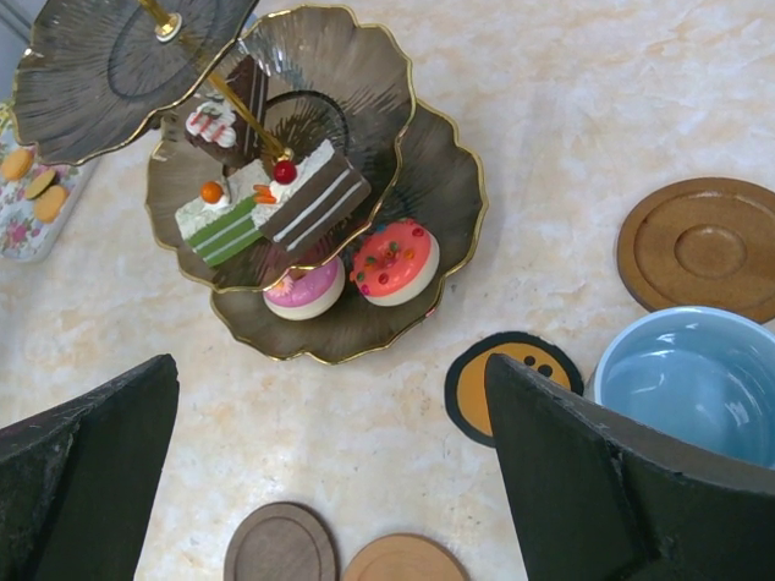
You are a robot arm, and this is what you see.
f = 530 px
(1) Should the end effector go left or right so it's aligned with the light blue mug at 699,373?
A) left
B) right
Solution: B
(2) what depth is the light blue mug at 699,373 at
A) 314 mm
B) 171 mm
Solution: A
